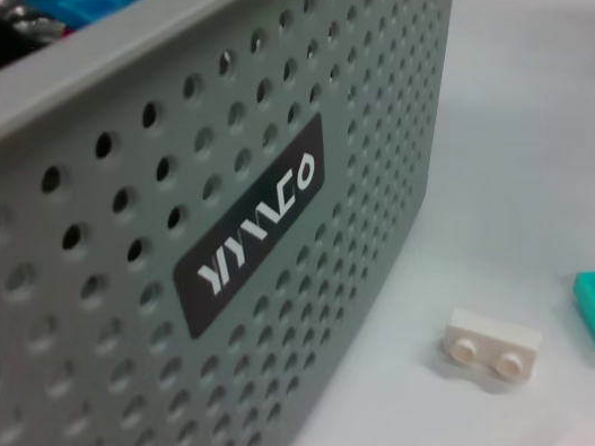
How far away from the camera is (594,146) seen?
35.2cm

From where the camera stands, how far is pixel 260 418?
0.593ft

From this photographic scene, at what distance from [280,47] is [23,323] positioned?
71 mm

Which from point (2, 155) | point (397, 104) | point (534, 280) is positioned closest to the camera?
point (2, 155)

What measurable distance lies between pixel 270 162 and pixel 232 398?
5.7 cm

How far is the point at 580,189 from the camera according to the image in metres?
0.33

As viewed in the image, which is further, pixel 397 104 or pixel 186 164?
pixel 397 104

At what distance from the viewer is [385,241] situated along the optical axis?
24.6 cm

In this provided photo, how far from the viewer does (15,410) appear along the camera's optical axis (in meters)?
0.10

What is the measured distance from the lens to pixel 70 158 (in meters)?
0.10

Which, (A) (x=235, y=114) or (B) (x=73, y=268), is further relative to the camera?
(A) (x=235, y=114)

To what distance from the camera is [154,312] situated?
12.5 cm

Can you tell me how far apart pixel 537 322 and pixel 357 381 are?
0.248ft

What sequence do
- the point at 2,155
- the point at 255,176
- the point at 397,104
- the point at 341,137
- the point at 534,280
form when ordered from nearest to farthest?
the point at 2,155, the point at 255,176, the point at 341,137, the point at 397,104, the point at 534,280

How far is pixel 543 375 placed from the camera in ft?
0.80

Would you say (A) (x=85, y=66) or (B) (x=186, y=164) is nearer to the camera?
(A) (x=85, y=66)

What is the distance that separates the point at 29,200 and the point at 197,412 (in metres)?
0.07

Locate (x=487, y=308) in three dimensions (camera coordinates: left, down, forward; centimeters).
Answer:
(-7.5, 3.4, 26.9)

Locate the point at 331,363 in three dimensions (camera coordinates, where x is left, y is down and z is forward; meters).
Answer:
(-0.011, 0.046, 0.224)

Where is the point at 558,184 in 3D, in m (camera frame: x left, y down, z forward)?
(-0.125, -0.018, 0.329)

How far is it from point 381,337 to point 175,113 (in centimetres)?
16.6

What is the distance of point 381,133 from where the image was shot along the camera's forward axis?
8.22 inches

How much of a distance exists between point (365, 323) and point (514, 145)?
149mm
